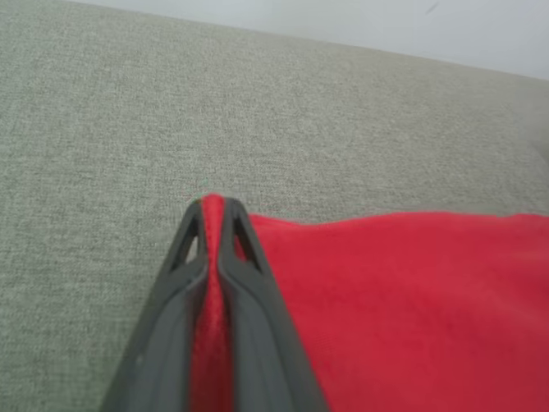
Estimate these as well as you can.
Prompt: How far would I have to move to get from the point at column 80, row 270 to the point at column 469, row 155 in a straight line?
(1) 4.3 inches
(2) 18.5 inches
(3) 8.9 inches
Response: (3) 8.9 inches

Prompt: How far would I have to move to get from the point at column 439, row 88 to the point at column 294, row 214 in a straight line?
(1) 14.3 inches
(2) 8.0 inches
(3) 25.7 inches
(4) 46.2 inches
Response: (2) 8.0 inches

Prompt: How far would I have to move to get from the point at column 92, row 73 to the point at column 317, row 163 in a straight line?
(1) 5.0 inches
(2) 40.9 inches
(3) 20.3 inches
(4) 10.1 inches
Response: (1) 5.0 inches

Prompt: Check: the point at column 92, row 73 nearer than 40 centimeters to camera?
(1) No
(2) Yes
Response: (2) Yes

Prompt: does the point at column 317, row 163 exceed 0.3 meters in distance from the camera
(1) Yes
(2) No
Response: (2) No

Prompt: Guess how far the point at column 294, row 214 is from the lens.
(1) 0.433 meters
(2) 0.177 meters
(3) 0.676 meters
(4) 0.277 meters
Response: (2) 0.177 meters

